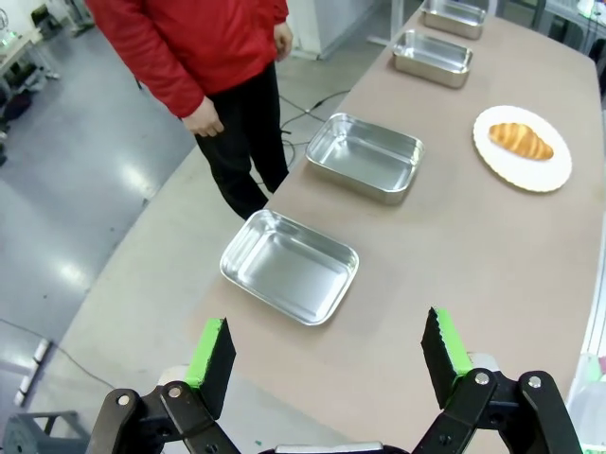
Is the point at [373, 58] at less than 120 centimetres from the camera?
No.
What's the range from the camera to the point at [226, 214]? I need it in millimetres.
1712 millimetres.
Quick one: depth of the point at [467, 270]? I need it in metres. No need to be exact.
0.49 metres.
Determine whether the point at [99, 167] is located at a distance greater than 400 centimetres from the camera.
No.
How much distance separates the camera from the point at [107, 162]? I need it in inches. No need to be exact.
81 inches.
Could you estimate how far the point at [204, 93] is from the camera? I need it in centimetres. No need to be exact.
82 centimetres.
